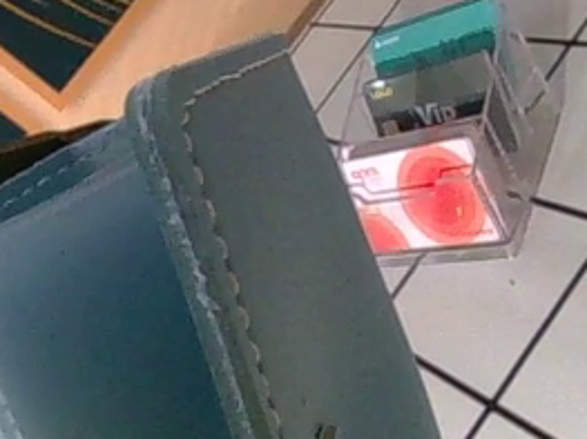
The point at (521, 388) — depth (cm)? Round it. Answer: Maybe 39 cm.
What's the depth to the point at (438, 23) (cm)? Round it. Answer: Somewhere near 47 cm.
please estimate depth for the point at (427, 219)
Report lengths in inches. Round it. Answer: About 18 in.
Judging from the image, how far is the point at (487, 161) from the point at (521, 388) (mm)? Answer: I get 111 mm.
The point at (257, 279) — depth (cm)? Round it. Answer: That's 8 cm.
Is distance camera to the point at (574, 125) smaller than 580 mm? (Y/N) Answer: Y
